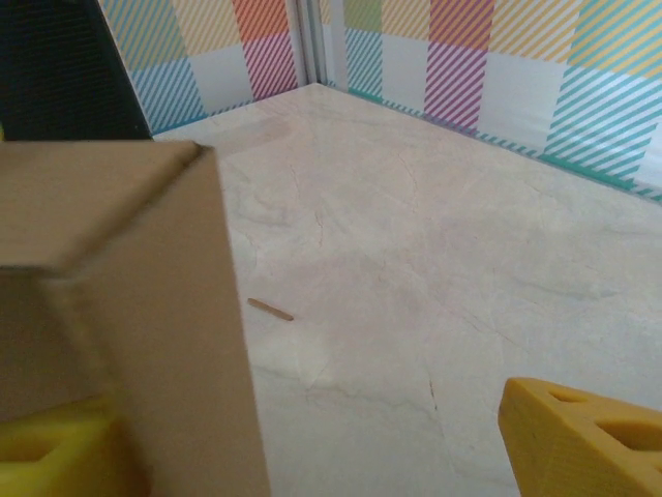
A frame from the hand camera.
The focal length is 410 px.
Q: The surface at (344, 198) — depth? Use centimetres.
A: 38.1
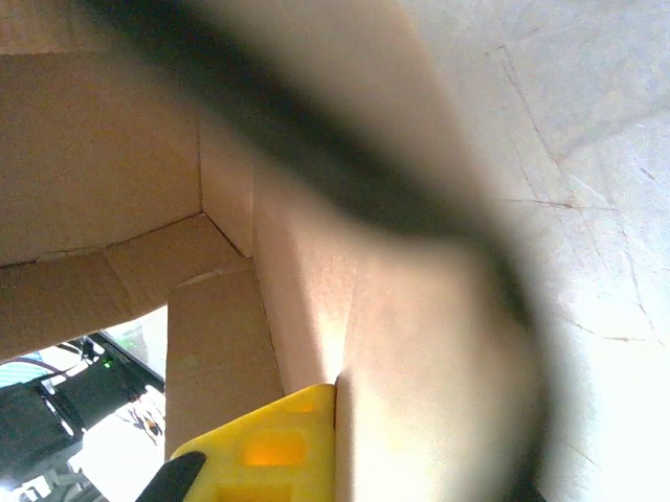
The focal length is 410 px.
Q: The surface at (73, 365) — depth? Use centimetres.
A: 51.3
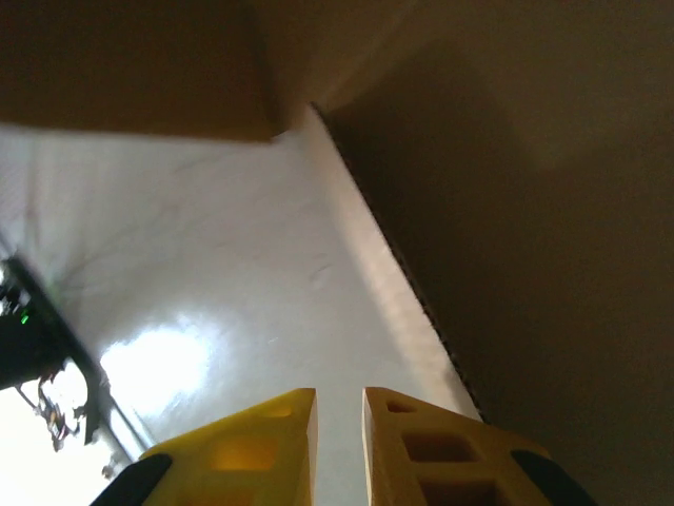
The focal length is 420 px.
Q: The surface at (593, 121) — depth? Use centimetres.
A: 8.3
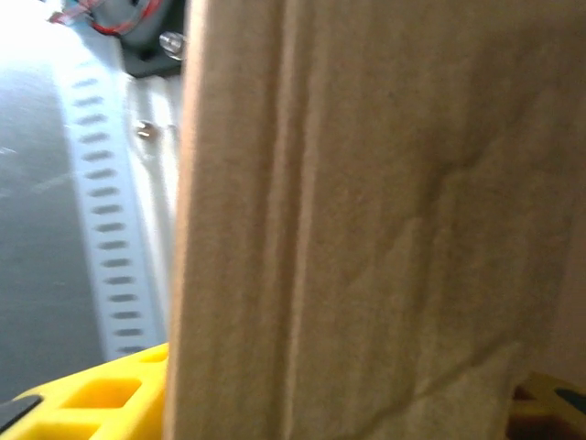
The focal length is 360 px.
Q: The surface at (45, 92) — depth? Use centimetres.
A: 21.8
